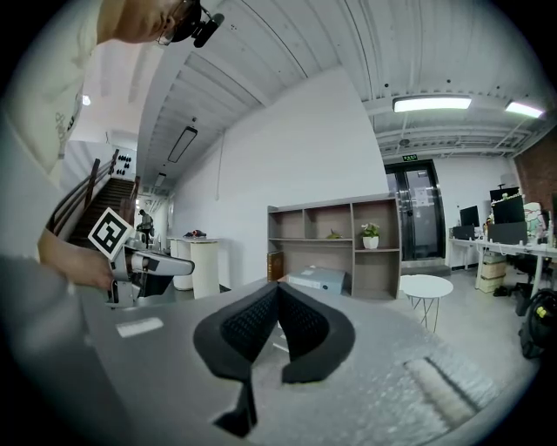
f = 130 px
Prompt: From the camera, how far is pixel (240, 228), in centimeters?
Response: About 147.1 centimeters from the camera.

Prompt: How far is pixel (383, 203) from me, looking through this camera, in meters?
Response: Around 0.678 meters.

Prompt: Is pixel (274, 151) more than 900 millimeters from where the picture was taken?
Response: yep

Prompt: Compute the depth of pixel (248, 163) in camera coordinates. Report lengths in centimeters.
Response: Depth: 149.2 centimeters.

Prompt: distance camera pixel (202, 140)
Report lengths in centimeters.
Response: Its depth is about 222.7 centimeters.

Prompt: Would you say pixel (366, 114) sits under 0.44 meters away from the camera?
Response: nope

